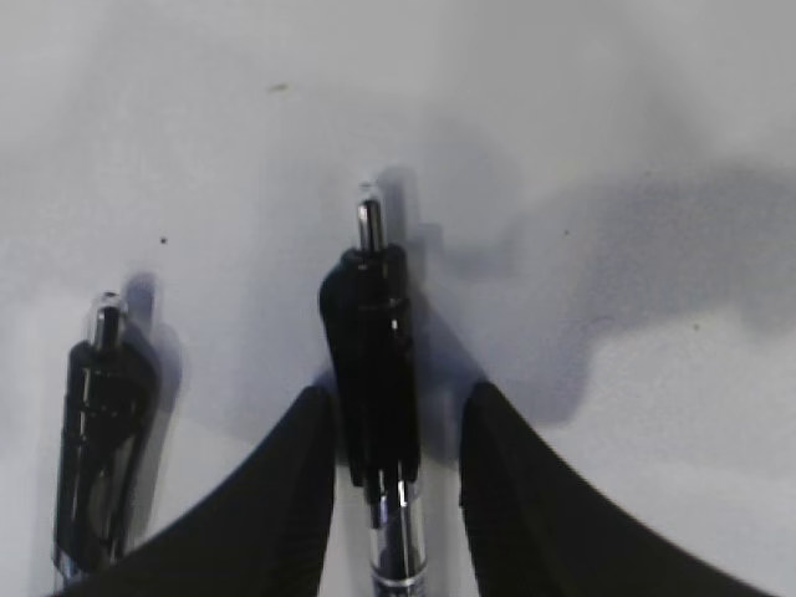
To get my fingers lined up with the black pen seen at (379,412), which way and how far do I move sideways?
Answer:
Left: 0.3 cm.
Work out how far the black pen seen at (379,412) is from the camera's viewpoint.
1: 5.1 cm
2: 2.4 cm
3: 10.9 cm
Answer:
3
